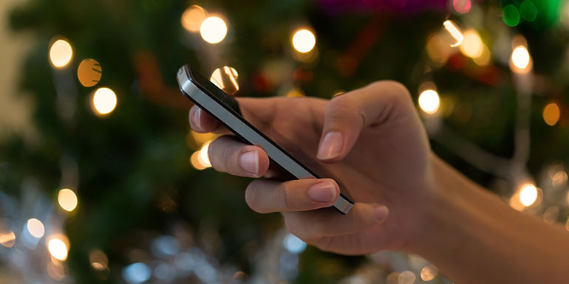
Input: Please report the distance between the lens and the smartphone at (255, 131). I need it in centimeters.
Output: Approximately 37.0cm.
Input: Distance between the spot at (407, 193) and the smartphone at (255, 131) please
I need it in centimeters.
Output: Approximately 15.4cm.
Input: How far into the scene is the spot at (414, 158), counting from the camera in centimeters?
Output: Approximately 47.8cm.
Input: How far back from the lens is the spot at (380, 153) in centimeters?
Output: Approximately 48.2cm.
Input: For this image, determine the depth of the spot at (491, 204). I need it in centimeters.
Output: Approximately 50.8cm.
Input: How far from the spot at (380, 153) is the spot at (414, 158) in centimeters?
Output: Approximately 2.2cm.
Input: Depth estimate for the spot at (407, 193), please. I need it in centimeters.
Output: Approximately 48.5cm.
